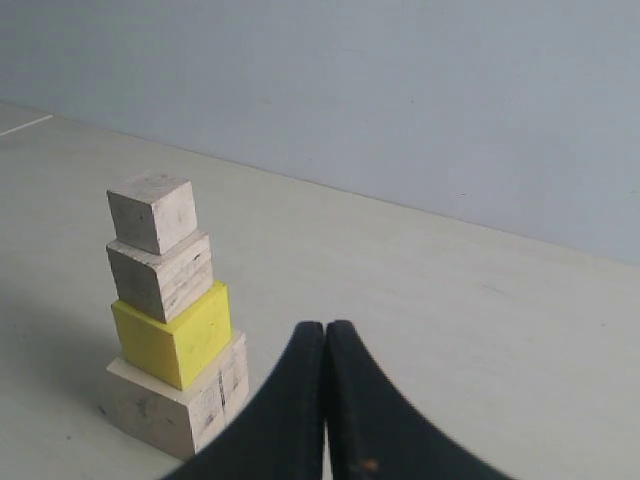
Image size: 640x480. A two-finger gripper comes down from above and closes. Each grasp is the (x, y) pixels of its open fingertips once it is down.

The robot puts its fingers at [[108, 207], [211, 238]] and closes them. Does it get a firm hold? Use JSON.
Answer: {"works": true}

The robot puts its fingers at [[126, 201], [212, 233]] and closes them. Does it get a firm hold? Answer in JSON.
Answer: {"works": true}

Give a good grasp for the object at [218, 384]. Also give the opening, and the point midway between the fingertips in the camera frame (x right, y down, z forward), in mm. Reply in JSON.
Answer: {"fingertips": [[95, 237], [212, 221]], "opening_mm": 75, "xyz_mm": [-111, 7, 337]}

